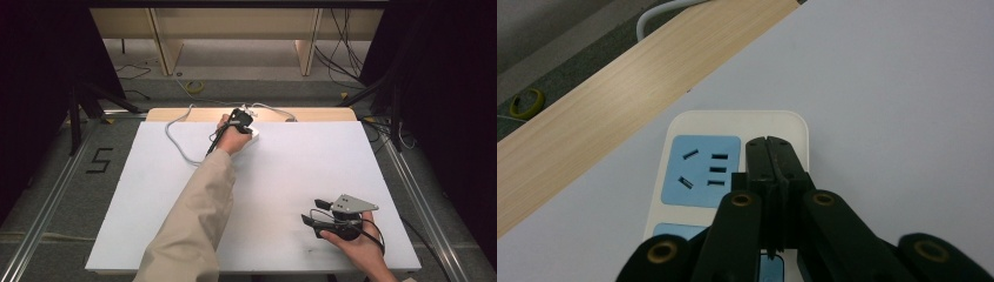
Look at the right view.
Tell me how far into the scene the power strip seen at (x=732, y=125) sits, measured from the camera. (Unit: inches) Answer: Maybe 5.0 in.
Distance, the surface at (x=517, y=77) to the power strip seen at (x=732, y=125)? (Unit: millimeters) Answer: Close to 1633 mm.
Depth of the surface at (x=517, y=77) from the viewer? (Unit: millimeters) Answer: Roughly 1261 mm from the viewpoint.
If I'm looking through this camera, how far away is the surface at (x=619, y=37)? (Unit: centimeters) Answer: Maybe 127.3 cm.
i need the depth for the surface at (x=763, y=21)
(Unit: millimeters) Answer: The camera is 228 mm from the surface at (x=763, y=21).
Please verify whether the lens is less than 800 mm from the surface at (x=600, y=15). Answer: No.
